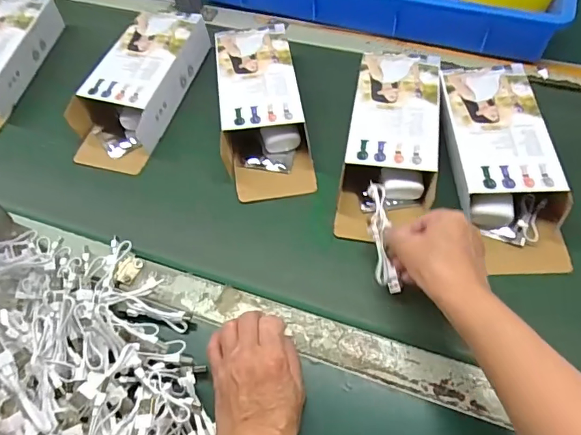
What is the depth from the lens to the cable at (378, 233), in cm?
46.5
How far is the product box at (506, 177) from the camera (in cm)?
51.0
